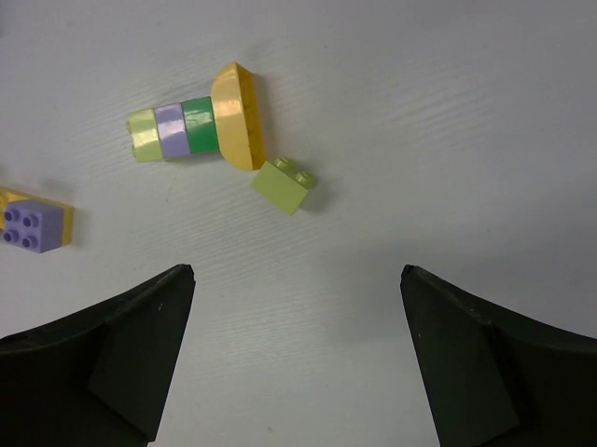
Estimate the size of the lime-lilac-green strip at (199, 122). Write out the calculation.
Actual size ≈ 3.2 cm
Endpoints: (196, 98), (204, 152)
Size in pixels = √((204 - 196)² + (152 - 98)²) = 55 px
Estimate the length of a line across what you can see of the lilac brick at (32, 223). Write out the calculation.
Actual size ≈ 3.8 cm
Endpoints: (30, 251), (35, 201)
Size in pixels = √((35 - 30)² + (251 - 201)²) = 50 px
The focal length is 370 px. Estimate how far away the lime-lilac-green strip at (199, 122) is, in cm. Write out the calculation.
Depth = focal length · actual size / size in pixels = 370 · 3.2 / 55 = 21.5 cm
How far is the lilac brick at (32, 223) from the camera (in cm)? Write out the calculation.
Depth = focal length · actual size / size in pixels = 370 · 3.8 / 50 = 28.1 cm
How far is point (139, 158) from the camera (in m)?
0.23
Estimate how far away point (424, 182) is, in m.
0.23
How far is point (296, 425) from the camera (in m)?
0.28
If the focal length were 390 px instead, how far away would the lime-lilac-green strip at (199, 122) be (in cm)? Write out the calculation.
Depth = focal length · actual size / size in pixels = 390 · 3.2 / 55 = 22.7 cm
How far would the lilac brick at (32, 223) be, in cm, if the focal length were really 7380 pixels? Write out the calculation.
Depth = focal length · actual size / size in pixels = 7380 · 3.8 / 50 = 560.9 cm
